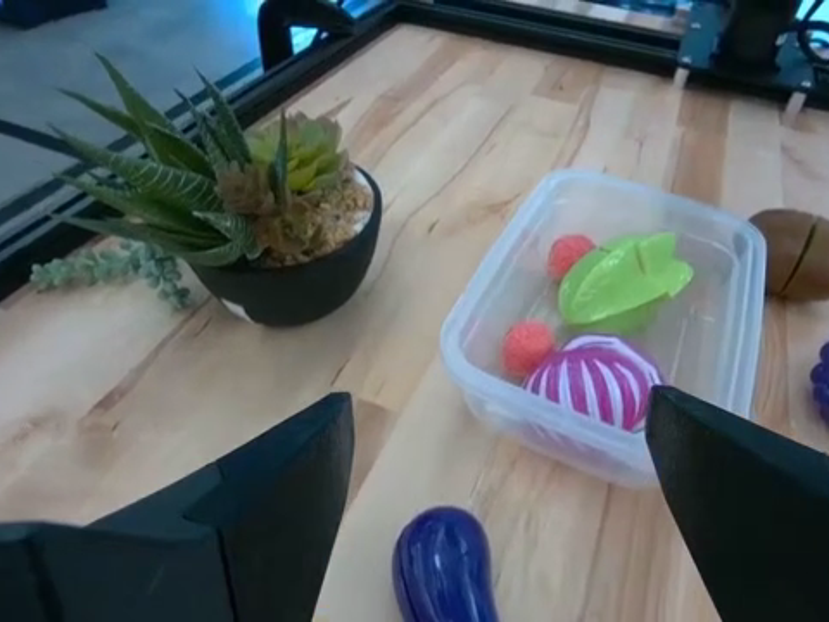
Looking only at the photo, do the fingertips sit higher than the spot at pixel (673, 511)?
Yes.

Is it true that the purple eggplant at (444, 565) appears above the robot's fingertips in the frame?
No.

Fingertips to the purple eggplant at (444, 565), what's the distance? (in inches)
approx 4.0 in

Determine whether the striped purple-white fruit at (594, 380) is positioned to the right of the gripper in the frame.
Yes.

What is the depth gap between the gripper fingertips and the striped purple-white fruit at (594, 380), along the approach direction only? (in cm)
Around 11.1 cm forward.

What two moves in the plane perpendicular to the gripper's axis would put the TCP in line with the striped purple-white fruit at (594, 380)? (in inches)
You'd move 2.0 in right and 1.9 in down.

